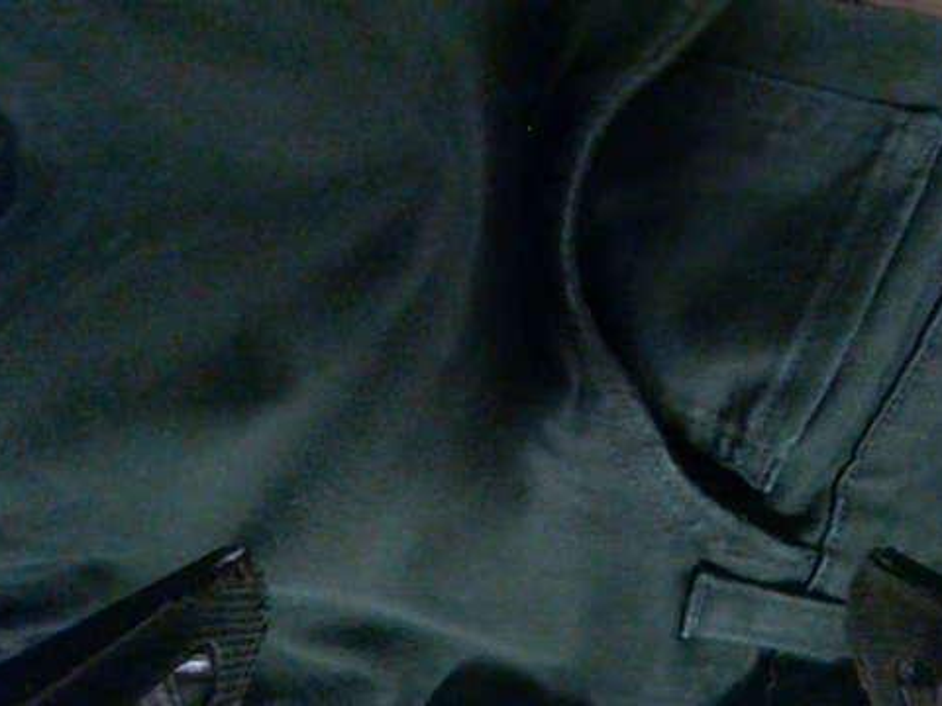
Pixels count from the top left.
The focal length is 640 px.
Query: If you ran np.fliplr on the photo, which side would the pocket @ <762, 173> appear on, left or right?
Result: Left
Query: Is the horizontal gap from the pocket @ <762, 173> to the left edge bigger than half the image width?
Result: Yes
